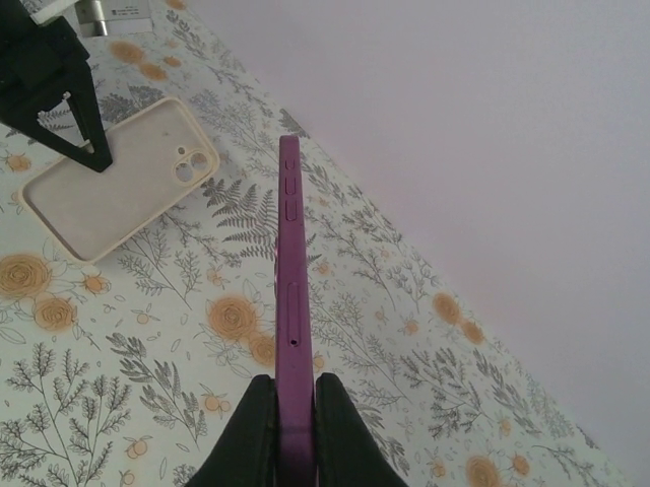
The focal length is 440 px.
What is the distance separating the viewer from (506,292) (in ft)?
1.681

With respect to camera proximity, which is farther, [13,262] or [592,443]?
[592,443]

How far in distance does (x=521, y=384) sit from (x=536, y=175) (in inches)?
9.42

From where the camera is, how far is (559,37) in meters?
0.385

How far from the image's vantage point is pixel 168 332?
351 mm

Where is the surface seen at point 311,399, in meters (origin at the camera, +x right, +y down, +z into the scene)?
(-0.003, 0.030, 0.084)

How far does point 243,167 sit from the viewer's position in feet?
1.637

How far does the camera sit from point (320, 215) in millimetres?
513

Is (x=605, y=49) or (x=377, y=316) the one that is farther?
(x=377, y=316)

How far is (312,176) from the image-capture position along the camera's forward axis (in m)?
0.546

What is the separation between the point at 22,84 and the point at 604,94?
0.441m

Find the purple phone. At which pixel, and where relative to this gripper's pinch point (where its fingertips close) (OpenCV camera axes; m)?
(290, 275), offset (-0.003, -0.027, 0.012)

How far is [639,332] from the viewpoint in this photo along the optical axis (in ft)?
1.451

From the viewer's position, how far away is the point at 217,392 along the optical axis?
0.343m

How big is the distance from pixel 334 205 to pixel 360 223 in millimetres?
38

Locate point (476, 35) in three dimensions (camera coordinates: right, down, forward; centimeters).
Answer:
(14.3, -19.7, 42.3)

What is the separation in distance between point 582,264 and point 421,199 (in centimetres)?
17.7

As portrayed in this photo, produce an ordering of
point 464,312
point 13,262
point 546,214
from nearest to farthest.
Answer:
1. point 13,262
2. point 546,214
3. point 464,312
